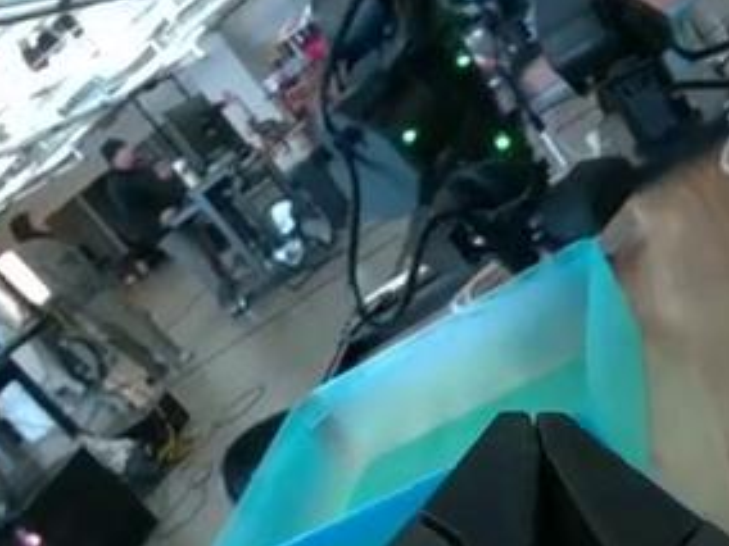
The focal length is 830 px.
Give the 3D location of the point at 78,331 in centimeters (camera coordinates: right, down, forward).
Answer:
(-145.8, 31.3, 447.1)

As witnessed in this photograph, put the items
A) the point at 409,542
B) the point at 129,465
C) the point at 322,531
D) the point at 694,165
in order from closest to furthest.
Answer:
the point at 409,542, the point at 322,531, the point at 694,165, the point at 129,465

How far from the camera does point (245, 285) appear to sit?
5245mm

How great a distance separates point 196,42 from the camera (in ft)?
16.332

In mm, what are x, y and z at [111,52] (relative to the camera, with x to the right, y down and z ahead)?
(-1409, -1241, 4977)

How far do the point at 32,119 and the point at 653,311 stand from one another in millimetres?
4968

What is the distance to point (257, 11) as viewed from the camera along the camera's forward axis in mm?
5064

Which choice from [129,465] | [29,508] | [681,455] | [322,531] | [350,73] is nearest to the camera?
[681,455]

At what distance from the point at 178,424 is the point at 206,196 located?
1.492 metres

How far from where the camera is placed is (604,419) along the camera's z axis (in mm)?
355

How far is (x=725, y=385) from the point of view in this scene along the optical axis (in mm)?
396

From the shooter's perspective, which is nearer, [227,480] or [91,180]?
[227,480]

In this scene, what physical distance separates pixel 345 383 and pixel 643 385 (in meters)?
0.233

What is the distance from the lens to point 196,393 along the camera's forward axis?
185.55 inches

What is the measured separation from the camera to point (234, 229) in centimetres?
518.3

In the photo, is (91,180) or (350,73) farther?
(91,180)

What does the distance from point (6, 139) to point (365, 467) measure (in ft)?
15.855

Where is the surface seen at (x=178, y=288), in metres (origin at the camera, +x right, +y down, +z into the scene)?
(-1.098, 0.101, 5.166)

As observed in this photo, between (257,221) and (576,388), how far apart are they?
476.2cm

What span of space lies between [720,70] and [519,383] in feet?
1.280

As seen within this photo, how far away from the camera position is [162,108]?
16.612 ft

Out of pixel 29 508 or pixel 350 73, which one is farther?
pixel 29 508

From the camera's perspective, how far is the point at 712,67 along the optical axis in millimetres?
752
